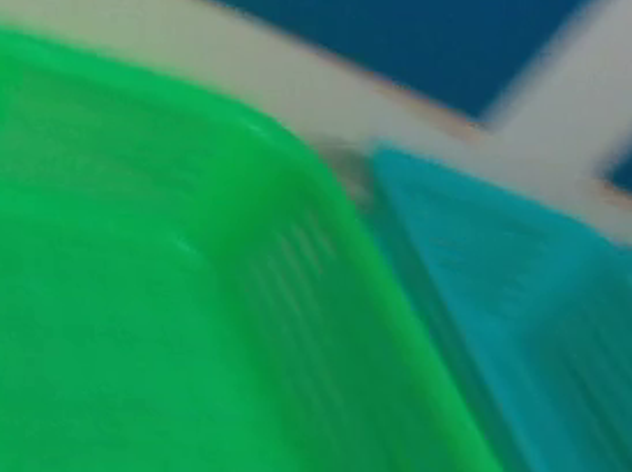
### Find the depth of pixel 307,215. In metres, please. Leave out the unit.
0.546

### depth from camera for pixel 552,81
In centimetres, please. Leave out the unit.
69.3

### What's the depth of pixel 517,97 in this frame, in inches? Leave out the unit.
27.4

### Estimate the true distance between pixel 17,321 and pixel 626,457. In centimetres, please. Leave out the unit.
44.7

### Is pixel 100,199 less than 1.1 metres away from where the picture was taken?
yes

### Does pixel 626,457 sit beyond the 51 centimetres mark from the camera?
yes

